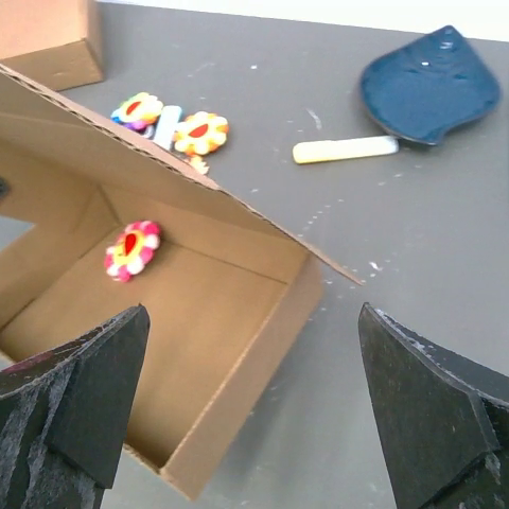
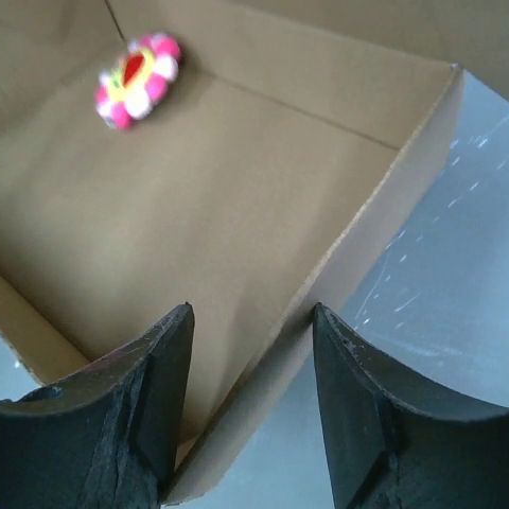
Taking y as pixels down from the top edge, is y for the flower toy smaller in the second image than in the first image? yes
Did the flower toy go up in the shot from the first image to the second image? yes
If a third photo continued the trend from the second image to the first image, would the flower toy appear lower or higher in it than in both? lower
